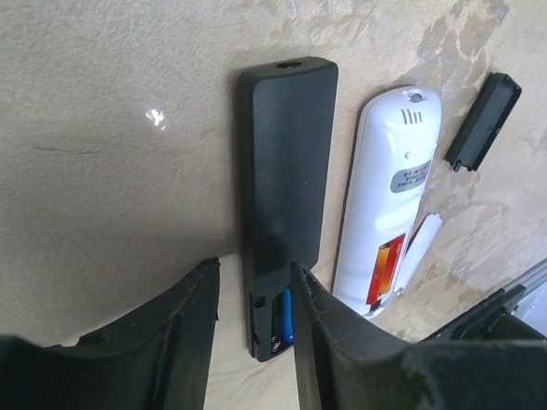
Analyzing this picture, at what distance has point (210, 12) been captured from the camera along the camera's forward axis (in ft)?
0.33

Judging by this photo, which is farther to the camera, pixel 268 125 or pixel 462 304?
pixel 462 304

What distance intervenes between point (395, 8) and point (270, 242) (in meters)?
0.10

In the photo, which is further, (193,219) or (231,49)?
(193,219)

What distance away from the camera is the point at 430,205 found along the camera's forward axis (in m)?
0.24

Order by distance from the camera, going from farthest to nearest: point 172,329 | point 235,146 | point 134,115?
point 235,146, point 134,115, point 172,329

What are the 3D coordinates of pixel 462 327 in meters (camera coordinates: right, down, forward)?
(0.238, 0.154, 0.453)

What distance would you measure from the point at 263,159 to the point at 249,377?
15.0 centimetres

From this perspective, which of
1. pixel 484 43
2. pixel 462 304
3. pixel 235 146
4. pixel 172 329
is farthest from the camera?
pixel 462 304

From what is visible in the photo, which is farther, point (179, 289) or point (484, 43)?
point (484, 43)

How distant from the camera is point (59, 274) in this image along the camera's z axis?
11.2cm

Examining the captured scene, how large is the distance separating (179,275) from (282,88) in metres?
0.08

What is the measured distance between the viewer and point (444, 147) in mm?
217

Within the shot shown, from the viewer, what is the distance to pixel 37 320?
11.6 centimetres

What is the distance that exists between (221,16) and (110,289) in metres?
0.10

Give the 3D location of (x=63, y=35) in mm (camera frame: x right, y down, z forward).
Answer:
(-49, -40, 84)

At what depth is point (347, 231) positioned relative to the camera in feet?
0.61

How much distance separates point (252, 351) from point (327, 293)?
3.88 inches

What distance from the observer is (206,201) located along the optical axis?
133 mm

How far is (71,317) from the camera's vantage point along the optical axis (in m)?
0.12

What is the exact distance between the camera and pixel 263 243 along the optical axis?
0.14 m

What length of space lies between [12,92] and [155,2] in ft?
0.13

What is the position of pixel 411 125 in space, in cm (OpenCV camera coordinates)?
(5.8, -3.3, 15.2)
